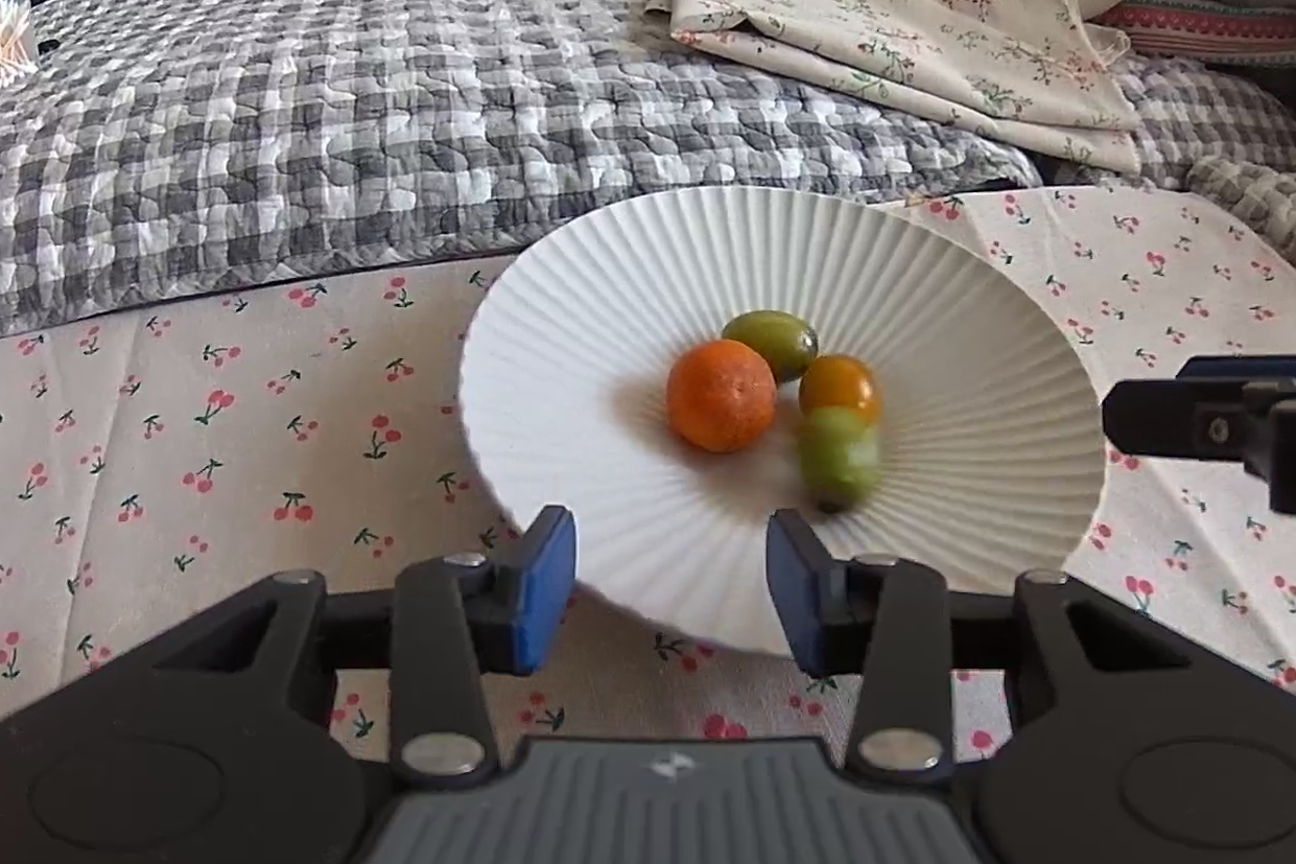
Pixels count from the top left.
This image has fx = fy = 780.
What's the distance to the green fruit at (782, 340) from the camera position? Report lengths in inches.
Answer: ~10.7 in
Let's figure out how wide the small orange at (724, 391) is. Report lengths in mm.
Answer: ~36 mm
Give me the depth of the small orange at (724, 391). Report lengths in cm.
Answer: ~24.8 cm
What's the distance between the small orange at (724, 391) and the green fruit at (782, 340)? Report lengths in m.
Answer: ~0.037 m
